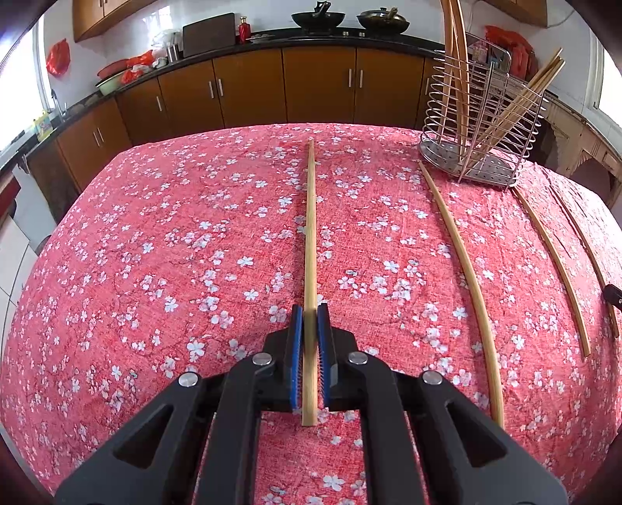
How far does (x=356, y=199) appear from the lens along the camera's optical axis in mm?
196

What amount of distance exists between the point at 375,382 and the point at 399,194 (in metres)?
0.18

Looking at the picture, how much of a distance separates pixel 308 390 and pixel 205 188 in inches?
7.92

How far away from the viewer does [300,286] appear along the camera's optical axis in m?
0.14

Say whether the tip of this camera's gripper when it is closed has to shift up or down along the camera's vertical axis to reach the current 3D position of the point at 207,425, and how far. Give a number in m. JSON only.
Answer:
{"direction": "down", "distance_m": 0.018}

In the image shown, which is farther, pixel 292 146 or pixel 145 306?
pixel 292 146

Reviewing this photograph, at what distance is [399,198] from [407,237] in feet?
0.16

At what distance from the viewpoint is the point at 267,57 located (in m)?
0.93

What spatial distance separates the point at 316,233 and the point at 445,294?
99mm

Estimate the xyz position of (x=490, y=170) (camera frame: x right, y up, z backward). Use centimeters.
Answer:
(22.0, 10.1, -22.0)

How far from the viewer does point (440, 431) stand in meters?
0.04

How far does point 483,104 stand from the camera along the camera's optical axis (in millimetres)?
147

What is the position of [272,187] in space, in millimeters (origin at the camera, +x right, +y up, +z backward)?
(-34, 59, -211)

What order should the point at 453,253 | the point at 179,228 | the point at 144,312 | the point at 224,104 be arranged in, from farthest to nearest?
the point at 224,104 → the point at 179,228 → the point at 453,253 → the point at 144,312

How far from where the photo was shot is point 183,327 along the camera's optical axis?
126mm

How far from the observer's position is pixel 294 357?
0.255 feet

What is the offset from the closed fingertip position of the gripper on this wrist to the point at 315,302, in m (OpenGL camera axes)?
(0.003, 0.006, -0.003)

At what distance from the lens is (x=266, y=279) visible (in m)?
0.15

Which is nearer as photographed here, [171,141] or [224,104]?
[171,141]

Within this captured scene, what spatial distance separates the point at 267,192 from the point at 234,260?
0.08 m

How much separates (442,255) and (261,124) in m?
1.39

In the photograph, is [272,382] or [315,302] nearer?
[272,382]

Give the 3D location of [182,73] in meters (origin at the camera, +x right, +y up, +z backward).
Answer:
(-0.733, 1.024, -0.933)

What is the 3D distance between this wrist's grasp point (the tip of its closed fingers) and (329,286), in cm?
2.2

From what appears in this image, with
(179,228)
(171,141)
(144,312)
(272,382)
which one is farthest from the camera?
(171,141)

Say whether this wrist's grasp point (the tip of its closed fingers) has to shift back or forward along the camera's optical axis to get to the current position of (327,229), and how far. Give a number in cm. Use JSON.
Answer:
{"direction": "forward", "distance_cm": 4.4}

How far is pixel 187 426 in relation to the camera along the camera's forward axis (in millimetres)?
44
